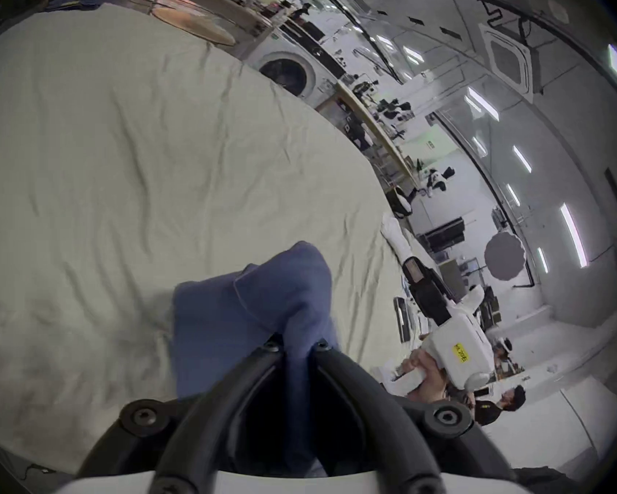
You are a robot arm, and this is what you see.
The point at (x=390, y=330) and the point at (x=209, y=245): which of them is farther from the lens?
the point at (x=390, y=330)

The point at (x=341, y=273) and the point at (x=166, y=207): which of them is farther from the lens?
the point at (x=341, y=273)

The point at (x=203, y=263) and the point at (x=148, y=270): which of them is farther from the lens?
the point at (x=203, y=263)

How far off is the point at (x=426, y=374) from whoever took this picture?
10.2 inches

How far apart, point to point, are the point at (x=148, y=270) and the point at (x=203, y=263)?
2.9 inches

